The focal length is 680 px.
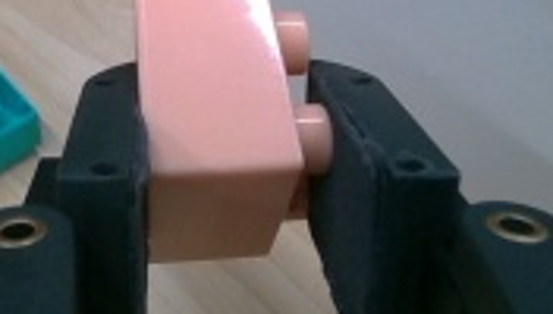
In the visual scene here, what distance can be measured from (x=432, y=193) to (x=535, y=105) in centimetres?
8.0

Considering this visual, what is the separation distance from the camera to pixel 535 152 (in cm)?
15.5

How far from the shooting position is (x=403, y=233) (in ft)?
0.261

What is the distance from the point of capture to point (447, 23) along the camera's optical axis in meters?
0.157

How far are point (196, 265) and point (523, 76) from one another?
125 millimetres

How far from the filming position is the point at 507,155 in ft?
0.533

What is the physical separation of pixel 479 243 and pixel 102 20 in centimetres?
24.6

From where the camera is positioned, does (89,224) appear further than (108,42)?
No

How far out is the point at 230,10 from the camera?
0.361ft

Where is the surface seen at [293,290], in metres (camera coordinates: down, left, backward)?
(0.043, -0.004, -0.232)

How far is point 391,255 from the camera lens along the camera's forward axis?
0.080m

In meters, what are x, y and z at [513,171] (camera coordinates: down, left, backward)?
(0.002, -0.052, -0.163)

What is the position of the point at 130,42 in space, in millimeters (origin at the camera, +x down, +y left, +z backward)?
(-49, 63, -284)

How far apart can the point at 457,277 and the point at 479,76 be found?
0.296ft

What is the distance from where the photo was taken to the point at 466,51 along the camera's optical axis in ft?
0.514

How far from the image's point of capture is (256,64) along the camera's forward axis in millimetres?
99

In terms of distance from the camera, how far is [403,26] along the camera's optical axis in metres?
0.171

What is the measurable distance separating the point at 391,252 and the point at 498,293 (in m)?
0.015

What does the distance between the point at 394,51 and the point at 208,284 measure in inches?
3.90
